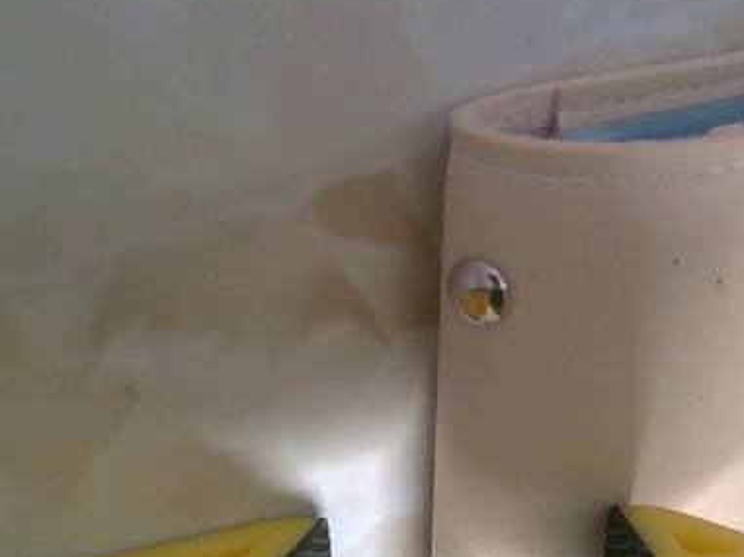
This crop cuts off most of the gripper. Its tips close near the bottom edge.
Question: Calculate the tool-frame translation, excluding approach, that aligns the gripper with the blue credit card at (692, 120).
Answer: 2.8 centimetres right, 4.6 centimetres up

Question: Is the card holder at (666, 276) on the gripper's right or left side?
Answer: Right

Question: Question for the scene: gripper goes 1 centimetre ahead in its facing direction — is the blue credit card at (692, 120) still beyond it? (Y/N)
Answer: Y

